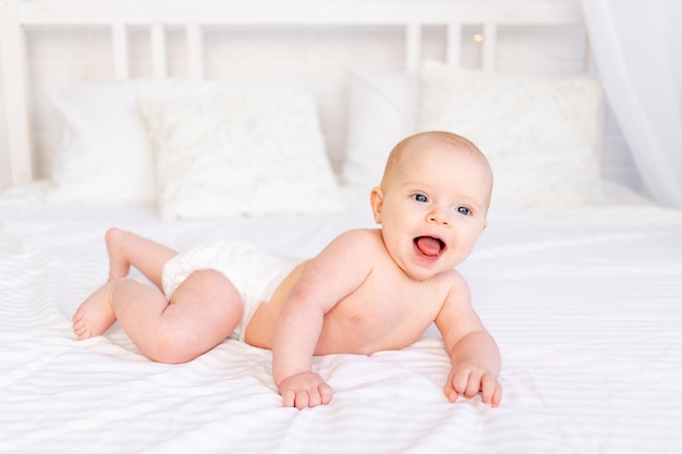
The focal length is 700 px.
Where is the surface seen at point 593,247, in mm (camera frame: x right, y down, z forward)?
(528, 43, 1472)

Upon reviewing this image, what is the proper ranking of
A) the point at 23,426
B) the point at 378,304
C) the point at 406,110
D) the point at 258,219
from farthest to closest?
1. the point at 406,110
2. the point at 258,219
3. the point at 378,304
4. the point at 23,426

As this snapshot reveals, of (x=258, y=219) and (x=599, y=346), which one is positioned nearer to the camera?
(x=599, y=346)

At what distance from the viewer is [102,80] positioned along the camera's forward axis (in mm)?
2354

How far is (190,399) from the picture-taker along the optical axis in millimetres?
771

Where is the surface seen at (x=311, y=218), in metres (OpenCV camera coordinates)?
(-0.07, -0.02, 1.73)

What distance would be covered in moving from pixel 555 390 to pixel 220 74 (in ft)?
6.04

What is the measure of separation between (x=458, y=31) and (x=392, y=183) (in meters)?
1.47

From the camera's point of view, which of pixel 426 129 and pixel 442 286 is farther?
pixel 426 129

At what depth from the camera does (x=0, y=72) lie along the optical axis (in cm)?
228

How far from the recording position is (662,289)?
3.90 ft

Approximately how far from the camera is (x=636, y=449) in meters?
0.68

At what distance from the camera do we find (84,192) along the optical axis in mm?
1927

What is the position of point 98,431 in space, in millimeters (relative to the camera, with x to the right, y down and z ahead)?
(-237, 200, 687)

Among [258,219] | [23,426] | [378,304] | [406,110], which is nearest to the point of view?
[23,426]

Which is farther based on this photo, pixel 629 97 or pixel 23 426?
pixel 629 97

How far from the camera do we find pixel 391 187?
91 centimetres

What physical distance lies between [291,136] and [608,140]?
1.16 m

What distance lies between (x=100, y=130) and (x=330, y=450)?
61.1 inches

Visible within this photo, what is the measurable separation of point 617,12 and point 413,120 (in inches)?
23.9

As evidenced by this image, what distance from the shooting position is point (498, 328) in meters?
1.02

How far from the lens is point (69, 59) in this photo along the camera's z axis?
7.70 feet

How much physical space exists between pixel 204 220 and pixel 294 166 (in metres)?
0.29
